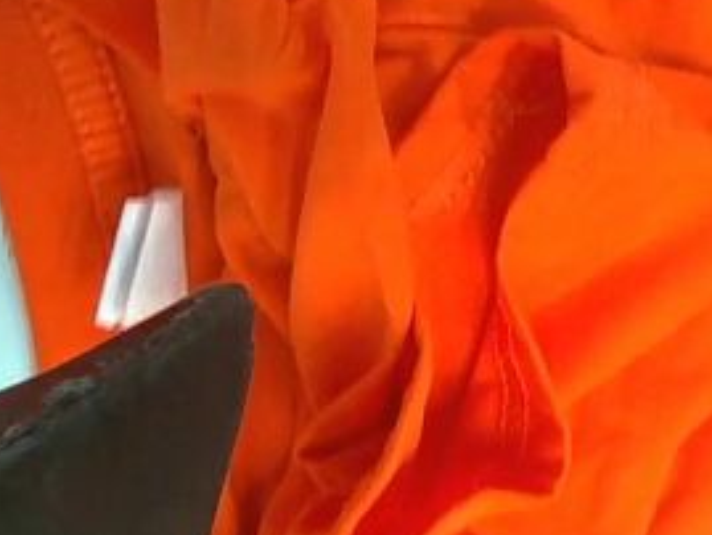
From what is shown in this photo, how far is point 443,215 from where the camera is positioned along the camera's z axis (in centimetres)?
22.6

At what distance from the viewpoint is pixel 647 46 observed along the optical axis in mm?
221

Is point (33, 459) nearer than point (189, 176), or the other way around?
point (33, 459)

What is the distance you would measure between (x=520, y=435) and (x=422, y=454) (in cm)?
2.3

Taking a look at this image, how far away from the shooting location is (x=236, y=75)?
208mm

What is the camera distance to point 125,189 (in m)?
0.229

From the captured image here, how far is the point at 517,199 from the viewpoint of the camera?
0.698ft

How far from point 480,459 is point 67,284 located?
0.097m

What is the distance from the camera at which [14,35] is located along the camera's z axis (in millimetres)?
221

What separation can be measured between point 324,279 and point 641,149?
7.1 cm

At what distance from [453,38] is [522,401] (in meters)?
0.083

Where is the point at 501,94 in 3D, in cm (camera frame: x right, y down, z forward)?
(3.1, -3.7, 21.7)

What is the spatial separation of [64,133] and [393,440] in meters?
0.093

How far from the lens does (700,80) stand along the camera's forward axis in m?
0.216

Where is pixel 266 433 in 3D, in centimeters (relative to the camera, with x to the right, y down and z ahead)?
(-1.9, 3.7, 24.8)

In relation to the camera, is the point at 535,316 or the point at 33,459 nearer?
the point at 33,459

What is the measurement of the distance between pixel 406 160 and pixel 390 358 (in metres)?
0.042

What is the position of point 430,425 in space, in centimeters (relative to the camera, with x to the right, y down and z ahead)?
(1.8, 3.6, 24.0)

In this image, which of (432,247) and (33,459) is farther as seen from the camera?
(432,247)

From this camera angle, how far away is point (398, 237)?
211mm

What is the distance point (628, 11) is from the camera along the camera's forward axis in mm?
221
